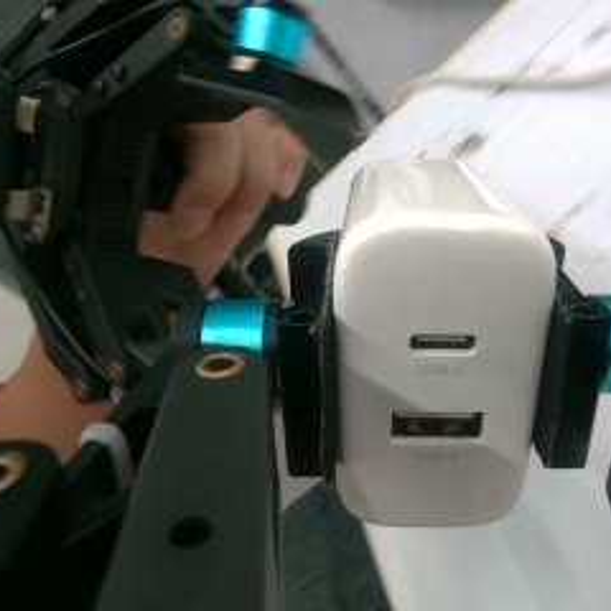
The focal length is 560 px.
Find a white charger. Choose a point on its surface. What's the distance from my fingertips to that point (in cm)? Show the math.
Where the fingertips would meet: at (419, 337), depth: about 11.2 cm
White charger: at (446, 260), depth: about 8.1 cm
Forward = object depth - fingertip depth = 8.1 - 11.2 = -3.1 cm
Right of the fingertips: about 0.2 cm
Down from the fingertips: about -1.3 cm
Distance = sqrt(forward^2 + right^2 + down^2) = sqrt((-3.1)^2 + 0.2^2 + (-1.3)^2) = 3.4 cm
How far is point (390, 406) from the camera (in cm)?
9.0
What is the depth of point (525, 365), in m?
0.087
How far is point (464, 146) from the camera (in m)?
0.390
